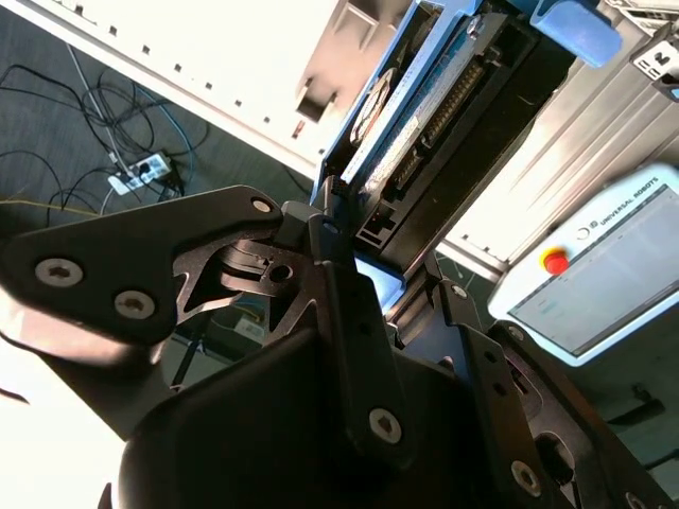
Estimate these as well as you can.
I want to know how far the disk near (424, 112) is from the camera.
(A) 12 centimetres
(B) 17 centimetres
(A)
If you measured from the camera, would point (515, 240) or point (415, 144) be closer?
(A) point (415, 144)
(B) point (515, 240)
(A)
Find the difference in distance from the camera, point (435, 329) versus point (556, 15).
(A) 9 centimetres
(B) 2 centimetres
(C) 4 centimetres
(B)
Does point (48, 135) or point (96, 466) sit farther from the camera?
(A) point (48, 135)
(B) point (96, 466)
(A)
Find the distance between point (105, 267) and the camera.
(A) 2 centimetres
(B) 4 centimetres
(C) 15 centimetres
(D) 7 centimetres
(D)
